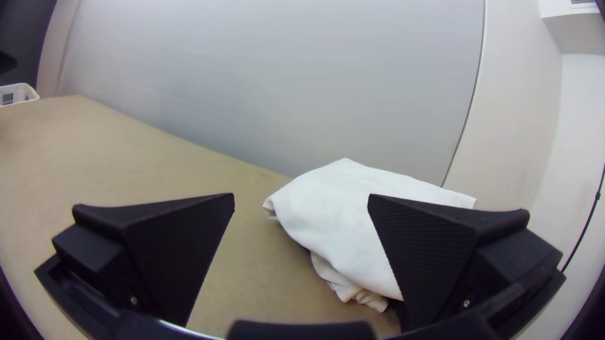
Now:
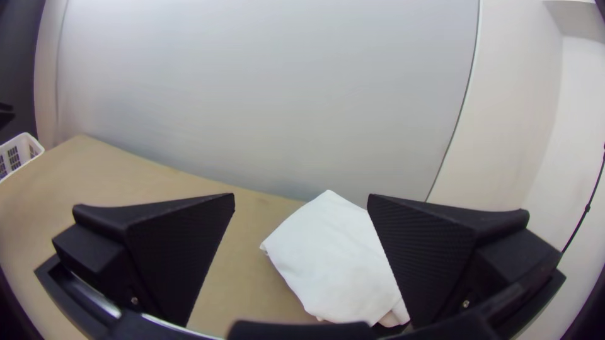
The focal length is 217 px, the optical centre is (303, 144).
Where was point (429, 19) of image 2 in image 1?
[439, 13]
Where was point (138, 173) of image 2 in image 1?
[130, 133]
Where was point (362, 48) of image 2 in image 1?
[378, 31]
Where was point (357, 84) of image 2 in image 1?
[372, 63]
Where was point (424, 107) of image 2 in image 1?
[436, 95]
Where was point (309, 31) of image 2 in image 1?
[329, 10]
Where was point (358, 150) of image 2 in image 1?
[370, 132]
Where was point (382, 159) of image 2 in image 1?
[395, 146]
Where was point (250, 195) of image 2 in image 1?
[251, 169]
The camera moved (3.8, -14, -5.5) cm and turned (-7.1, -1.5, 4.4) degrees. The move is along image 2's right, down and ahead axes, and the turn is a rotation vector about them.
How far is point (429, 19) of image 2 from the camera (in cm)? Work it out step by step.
In image 1: (439, 13)
Lens distortion: too large to triangulate
Depth ≈ 49.5 cm
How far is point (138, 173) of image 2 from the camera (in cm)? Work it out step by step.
In image 1: (130, 133)
Lens distortion: too large to triangulate
Depth ≈ 51.6 cm
